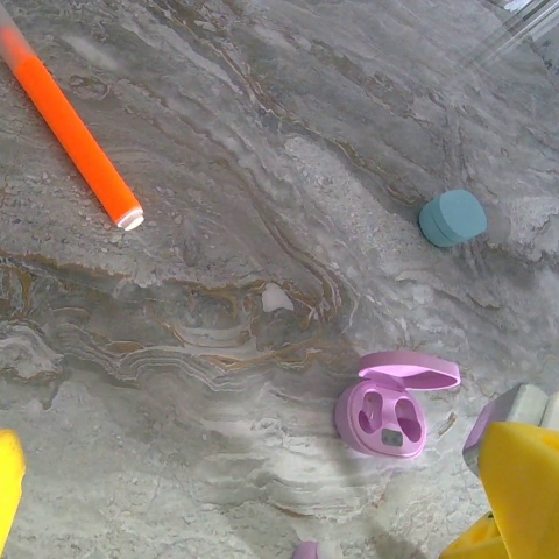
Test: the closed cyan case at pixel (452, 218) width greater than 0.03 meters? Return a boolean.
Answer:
True
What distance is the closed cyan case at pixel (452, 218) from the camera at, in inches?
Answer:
13.7
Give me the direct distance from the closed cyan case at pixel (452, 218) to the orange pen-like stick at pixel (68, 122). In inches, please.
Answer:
10.9
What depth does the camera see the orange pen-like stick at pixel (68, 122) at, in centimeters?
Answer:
22.7
